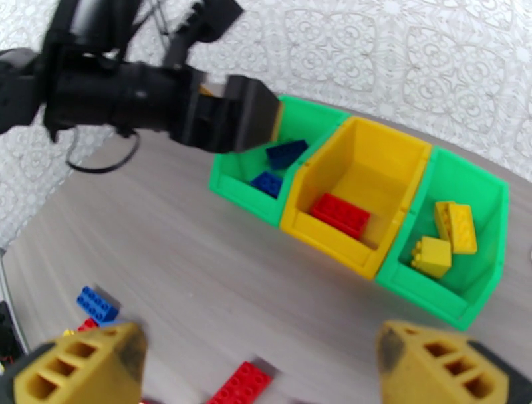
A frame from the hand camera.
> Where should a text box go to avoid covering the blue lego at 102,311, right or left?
right
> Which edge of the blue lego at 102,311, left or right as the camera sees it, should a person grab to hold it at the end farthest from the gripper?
left
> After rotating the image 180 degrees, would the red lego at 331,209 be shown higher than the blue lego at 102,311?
no
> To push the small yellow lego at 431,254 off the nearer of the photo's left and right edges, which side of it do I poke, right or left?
left
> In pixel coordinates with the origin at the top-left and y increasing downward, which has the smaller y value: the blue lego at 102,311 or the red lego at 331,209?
the red lego
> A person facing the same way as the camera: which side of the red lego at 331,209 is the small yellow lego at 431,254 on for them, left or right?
right
